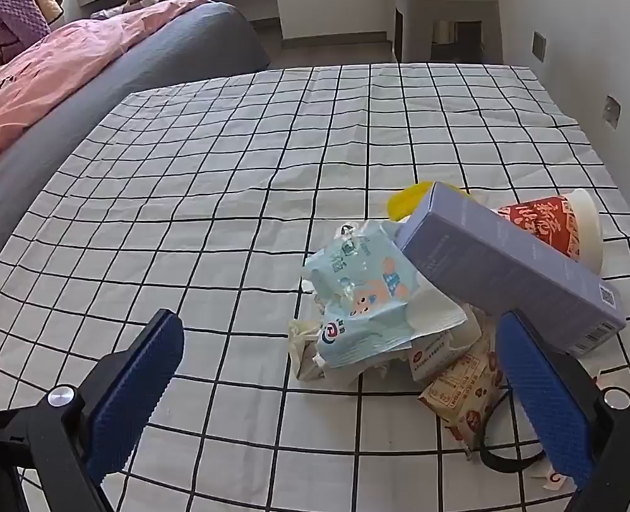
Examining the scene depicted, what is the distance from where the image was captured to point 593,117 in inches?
30.88

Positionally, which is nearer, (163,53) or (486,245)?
(486,245)

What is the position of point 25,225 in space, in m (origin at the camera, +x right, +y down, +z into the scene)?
(-0.352, -0.026, 0.375)

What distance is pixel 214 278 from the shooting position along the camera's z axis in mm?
305

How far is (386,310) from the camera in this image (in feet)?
0.584

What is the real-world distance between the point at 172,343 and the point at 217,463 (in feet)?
0.487

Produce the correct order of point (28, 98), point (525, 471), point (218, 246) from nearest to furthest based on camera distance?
point (525, 471) < point (218, 246) < point (28, 98)

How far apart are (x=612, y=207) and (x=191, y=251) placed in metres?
0.396

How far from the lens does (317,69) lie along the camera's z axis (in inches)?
22.69

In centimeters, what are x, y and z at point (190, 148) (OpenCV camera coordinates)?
(-15.6, -12.9, 45.0)

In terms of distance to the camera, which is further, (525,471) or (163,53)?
(163,53)

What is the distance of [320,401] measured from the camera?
8.95 inches

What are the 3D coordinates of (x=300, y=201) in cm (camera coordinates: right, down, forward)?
(-1.3, -5.0, 35.3)

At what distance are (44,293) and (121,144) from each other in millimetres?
260

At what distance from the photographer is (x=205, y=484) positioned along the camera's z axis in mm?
196

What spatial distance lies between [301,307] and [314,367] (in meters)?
0.055

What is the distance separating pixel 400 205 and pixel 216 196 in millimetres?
179

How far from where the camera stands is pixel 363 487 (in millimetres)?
188

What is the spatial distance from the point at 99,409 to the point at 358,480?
0.169 meters

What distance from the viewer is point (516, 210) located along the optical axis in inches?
9.20

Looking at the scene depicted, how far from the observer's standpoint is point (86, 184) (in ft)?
1.405

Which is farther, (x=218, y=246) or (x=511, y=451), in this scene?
(x=218, y=246)

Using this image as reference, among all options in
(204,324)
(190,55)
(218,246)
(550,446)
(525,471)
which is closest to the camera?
(550,446)
